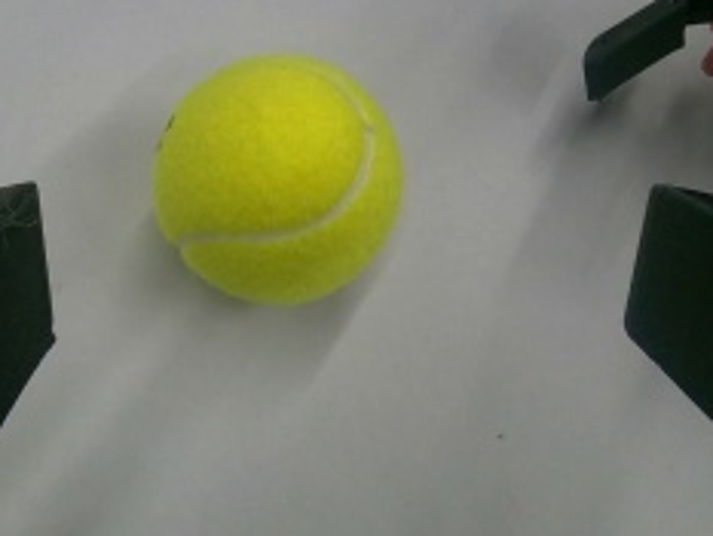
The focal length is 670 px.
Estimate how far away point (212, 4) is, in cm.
24.8
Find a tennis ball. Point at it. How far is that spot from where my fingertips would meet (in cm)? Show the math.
Where the fingertips would meet: pixel (328, 217), depth ≈ 11.2 cm
Tennis ball: pixel (276, 166), depth ≈ 14.9 cm
Ahead = object depth − fingertip depth = 14.9 − 11.2 = 3.7 cm
Right of the fingertips ≈ -0.8 cm
Down from the fingertips ≈ -1.1 cm
Total distance = √(ahead² + right² + down²) = √(3.7² + (-0.8)² + (-1.1)²) = 3.9 cm
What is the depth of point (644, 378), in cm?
22.6
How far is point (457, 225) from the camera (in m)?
0.234
